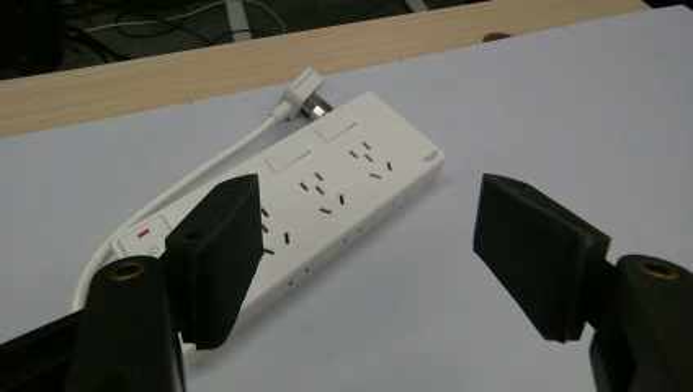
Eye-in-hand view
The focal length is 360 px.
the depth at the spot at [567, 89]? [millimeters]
Around 339 millimeters
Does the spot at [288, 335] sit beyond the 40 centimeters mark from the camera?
No
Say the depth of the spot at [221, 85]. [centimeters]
Around 34.2 centimeters
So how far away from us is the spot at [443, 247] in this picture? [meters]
Around 0.245 meters
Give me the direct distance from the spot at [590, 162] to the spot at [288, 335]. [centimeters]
Around 27.5 centimeters
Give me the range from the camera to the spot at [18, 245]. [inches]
Around 9.0 inches
